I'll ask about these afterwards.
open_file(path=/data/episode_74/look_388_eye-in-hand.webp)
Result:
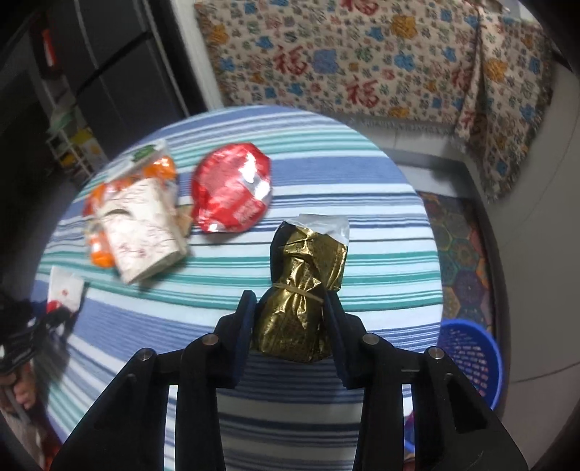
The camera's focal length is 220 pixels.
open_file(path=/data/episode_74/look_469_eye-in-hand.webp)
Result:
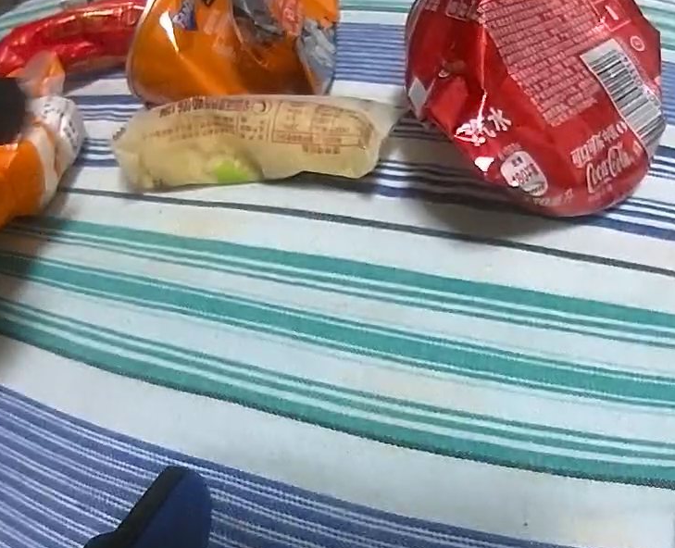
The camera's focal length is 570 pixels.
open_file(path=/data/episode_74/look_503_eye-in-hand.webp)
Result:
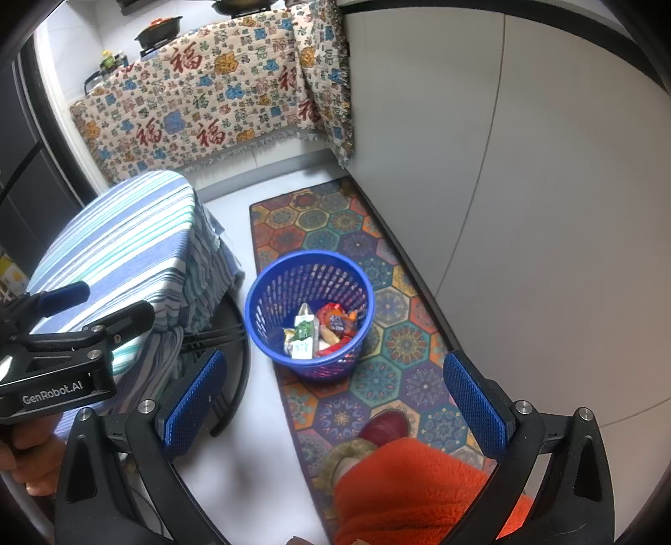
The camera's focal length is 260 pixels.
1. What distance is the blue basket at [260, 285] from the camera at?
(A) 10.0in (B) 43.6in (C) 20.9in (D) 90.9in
(C)
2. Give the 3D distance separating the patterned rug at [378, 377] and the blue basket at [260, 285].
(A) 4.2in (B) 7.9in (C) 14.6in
(C)
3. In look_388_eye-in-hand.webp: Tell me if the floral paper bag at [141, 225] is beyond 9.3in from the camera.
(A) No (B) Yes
(A)
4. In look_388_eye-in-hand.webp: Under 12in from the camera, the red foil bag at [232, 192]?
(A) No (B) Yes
(B)
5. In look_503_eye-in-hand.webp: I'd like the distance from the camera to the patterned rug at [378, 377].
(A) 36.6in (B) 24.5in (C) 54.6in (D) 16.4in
(B)
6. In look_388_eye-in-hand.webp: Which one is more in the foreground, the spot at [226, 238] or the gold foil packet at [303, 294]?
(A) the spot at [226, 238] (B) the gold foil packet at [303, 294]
(B)
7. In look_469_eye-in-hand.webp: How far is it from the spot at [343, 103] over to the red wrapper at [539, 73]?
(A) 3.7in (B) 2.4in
(B)
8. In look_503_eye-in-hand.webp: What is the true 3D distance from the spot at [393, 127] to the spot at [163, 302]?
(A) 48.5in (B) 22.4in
(B)
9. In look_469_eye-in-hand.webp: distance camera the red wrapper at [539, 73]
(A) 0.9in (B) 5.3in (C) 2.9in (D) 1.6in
(B)
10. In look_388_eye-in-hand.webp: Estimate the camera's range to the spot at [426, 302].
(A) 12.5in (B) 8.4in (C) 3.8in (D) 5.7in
(D)
